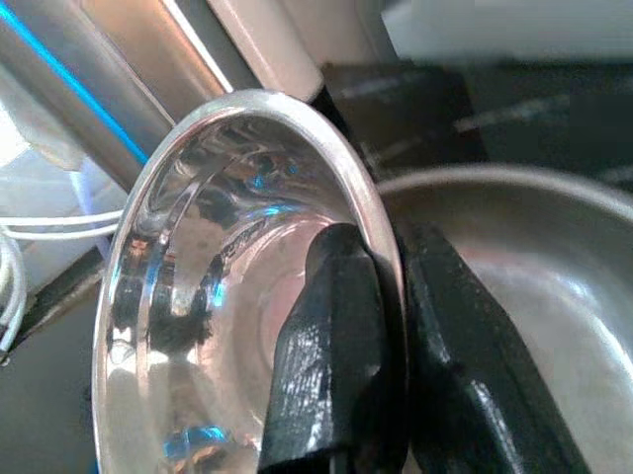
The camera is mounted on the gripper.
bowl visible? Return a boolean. true
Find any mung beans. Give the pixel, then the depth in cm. no mung beans in this image
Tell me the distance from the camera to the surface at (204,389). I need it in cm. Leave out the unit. 16.4
